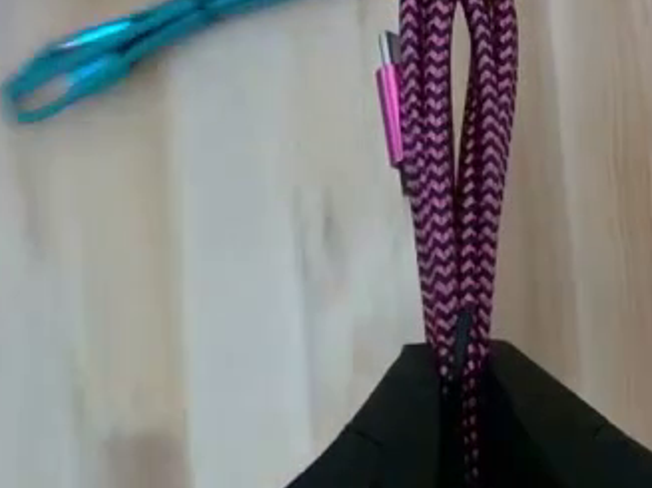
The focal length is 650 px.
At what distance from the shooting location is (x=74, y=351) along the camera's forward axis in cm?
23.5

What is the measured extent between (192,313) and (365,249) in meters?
0.064

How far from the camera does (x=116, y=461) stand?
0.751 feet

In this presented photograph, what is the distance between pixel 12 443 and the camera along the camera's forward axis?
0.239 metres

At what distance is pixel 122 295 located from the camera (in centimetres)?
23.2

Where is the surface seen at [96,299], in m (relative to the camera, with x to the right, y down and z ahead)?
(-0.079, 0.020, 0.234)

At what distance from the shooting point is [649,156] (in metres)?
0.190

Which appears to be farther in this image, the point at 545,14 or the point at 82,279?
the point at 82,279

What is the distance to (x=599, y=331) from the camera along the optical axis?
19.1 centimetres

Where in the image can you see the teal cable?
(196, 8)

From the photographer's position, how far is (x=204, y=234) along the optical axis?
0.739 feet

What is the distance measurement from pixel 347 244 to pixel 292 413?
0.059 meters

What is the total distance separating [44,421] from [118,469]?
33mm

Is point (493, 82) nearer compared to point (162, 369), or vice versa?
point (493, 82)

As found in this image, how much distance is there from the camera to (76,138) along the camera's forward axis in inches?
9.43

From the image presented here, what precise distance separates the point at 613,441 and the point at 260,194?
16.7 centimetres

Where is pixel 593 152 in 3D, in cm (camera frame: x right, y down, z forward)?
(8.3, -2.9, 19.4)

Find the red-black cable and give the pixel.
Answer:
[453, 136]

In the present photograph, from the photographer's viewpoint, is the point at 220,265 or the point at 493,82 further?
the point at 220,265
